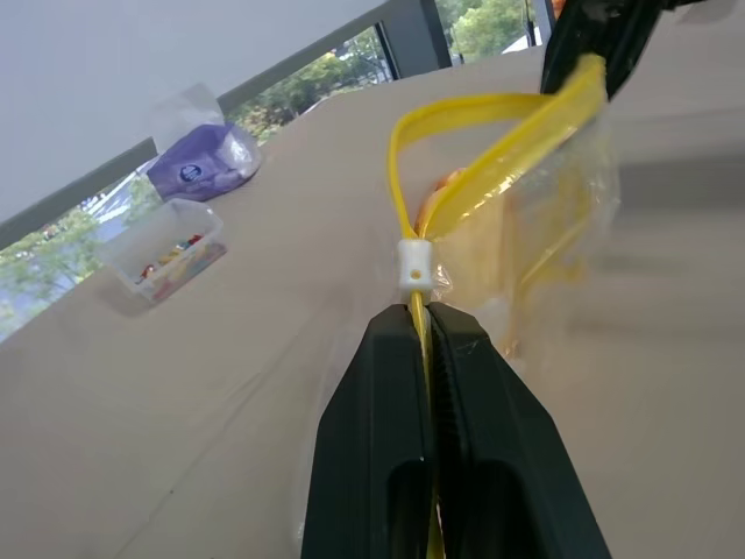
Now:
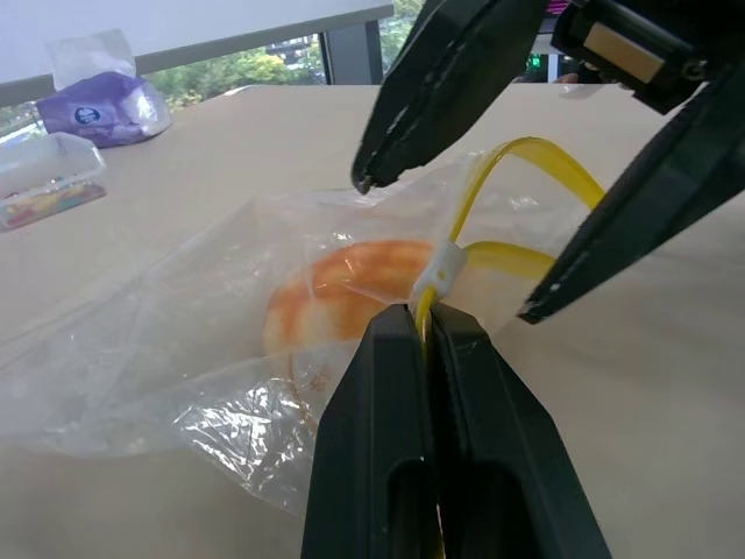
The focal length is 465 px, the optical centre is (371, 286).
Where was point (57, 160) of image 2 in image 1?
[177, 225]
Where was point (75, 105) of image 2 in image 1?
[178, 166]
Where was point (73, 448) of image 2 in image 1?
out of view
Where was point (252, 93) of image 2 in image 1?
[325, 108]
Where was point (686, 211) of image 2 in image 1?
on the gripper
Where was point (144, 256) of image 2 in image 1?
[287, 320]
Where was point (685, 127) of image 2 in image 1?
on the gripper
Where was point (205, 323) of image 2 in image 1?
hidden
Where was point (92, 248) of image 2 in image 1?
[234, 316]
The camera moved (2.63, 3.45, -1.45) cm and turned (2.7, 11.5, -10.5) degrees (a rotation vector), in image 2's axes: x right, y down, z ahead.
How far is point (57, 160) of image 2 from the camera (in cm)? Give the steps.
In image 1: (177, 225)
Lens distortion: small
With the camera's turn undone = (177, 225) rotated by (-2.7, -11.5, 10.5) degrees = (73, 195)
Shift in y = 195 - 160 = 35 px
Pixels from centre = 195 - 286 = -91 px
Depth = (focal length × move down - pixels from centre × move ahead) / shift = (465 × 3.45 - (-91) × (-1.45)) / 35 = (1604.25 - 131.95) / 35 = 1472.3 / 35 = 42.1 cm
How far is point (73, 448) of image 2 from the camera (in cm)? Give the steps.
In image 1: out of view, so can't triangulate
Depth ≈ 14.0 cm
